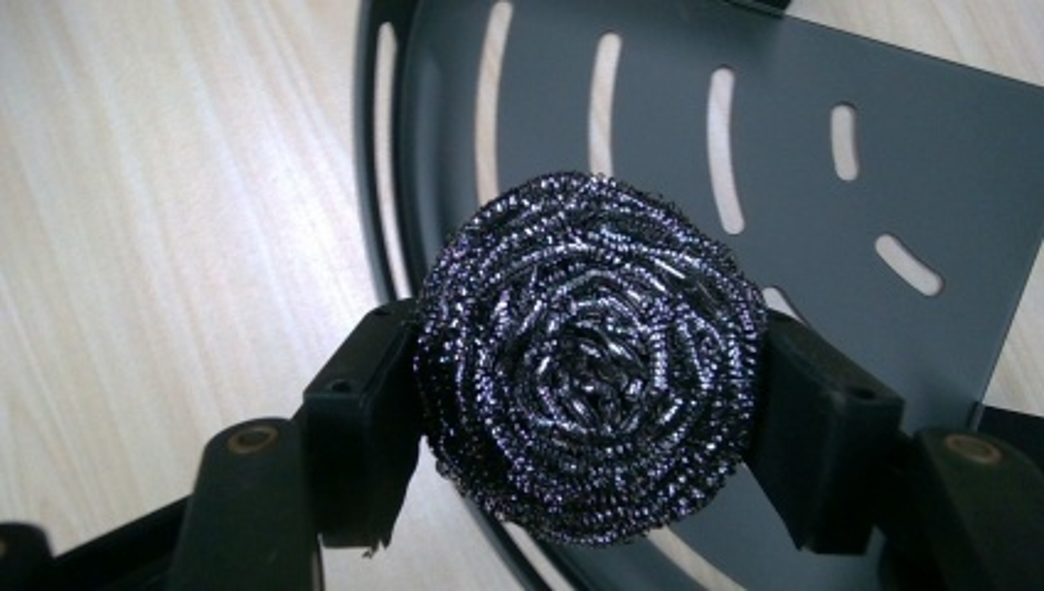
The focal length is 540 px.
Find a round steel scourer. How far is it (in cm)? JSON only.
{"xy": [592, 309], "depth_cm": 6.6}
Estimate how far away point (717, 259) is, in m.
0.07
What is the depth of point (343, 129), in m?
0.20
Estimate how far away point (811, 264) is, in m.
0.18
